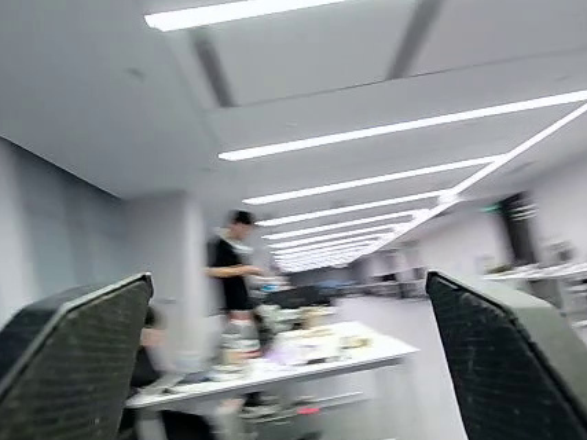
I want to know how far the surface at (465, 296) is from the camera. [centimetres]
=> 8.0 cm.
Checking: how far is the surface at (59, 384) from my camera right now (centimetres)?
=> 6.2 cm.
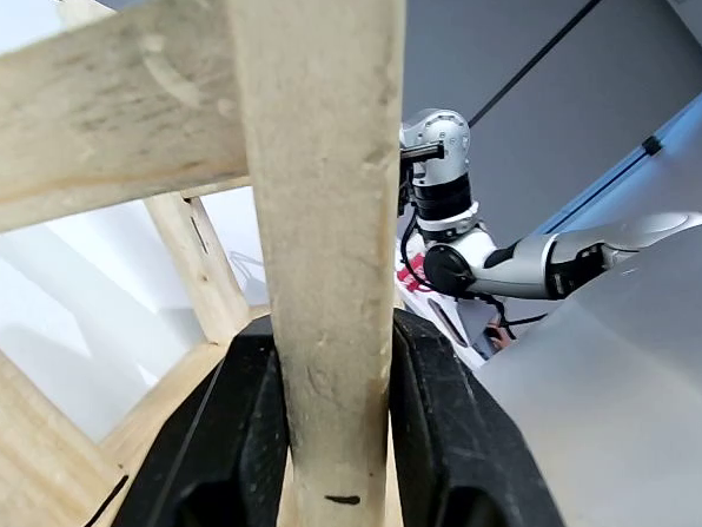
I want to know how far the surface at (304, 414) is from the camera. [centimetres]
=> 7.2 cm.
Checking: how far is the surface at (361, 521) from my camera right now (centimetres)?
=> 8.6 cm.
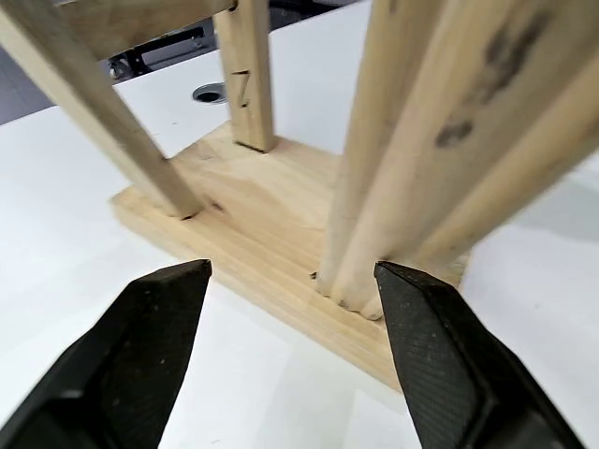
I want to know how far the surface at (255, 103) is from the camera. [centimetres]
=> 23.0 cm.
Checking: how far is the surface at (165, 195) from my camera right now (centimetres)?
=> 18.3 cm.
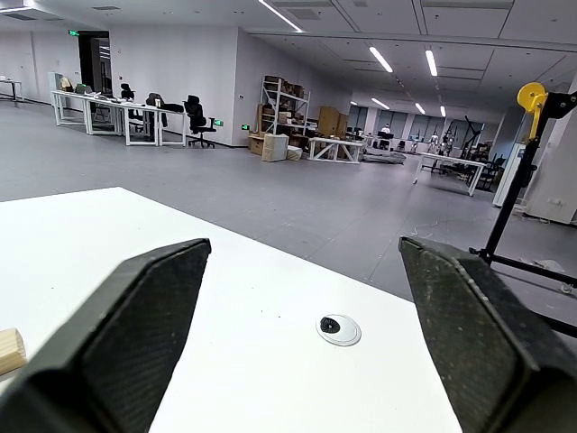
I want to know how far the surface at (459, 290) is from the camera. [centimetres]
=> 6.5 cm.
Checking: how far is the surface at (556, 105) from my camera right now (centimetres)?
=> 142.3 cm.
